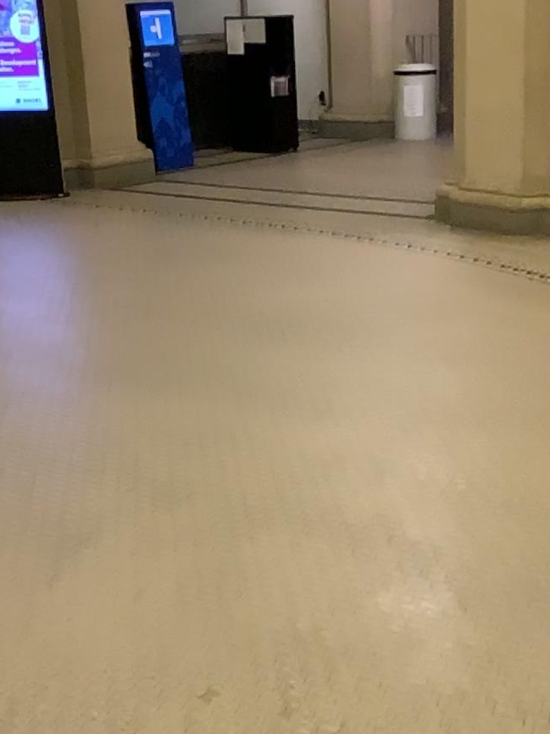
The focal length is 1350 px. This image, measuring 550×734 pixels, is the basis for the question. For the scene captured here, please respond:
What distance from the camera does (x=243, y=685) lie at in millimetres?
3039

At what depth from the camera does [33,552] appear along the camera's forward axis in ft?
12.6

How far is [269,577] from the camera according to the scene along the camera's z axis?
11.8ft

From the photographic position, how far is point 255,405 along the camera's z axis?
16.5ft

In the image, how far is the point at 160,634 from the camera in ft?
10.8

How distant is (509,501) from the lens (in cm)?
401
